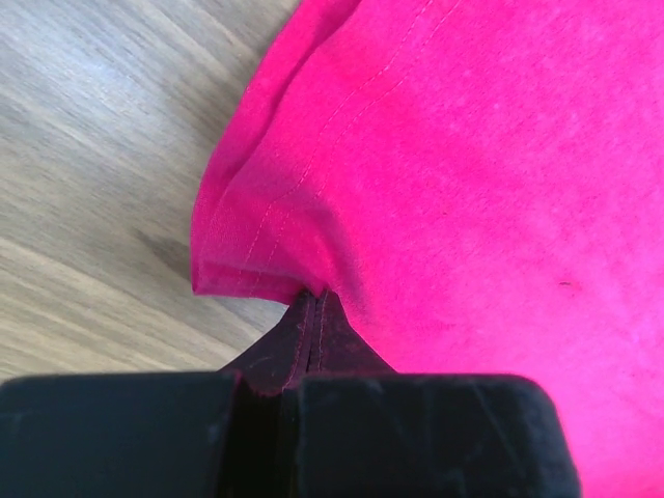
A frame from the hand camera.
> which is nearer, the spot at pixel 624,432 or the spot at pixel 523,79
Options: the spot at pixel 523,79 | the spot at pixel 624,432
the spot at pixel 523,79
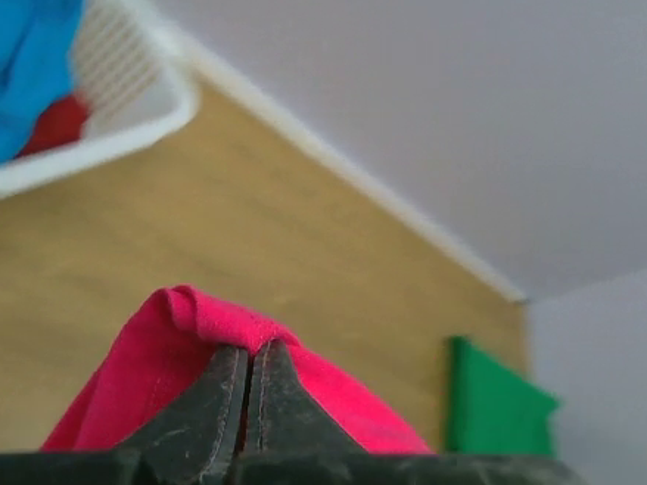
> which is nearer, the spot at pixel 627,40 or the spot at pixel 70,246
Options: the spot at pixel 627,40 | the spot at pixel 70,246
the spot at pixel 70,246
